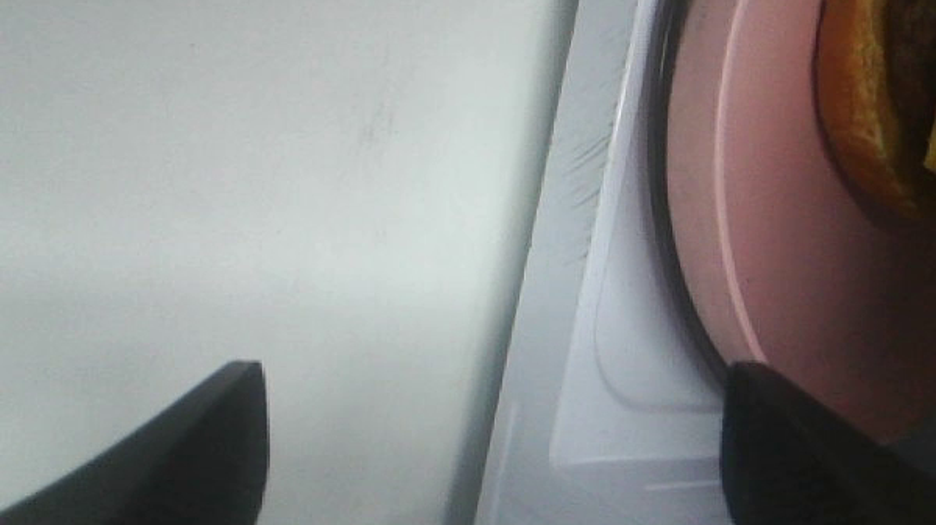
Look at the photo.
1. Which way is the burger from the hand, and how far along each of the hand's axes?
A) left by 12.8 centimetres, then down by 3.0 centimetres, then forward by 13.8 centimetres
B) right by 12.8 centimetres, then up by 3.0 centimetres, then forward by 13.8 centimetres
C) right by 12.8 centimetres, then down by 3.0 centimetres, then forward by 13.8 centimetres
D) left by 12.8 centimetres, then up by 3.0 centimetres, then forward by 13.8 centimetres
B
2. Check: the pink plate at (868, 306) lies to the left of the end effector?
A) Yes
B) No
B
3. How far forward is the pink plate, measured from the fingertips along where the gripper points?
A) 15.8 centimetres
B) 22.4 centimetres
A
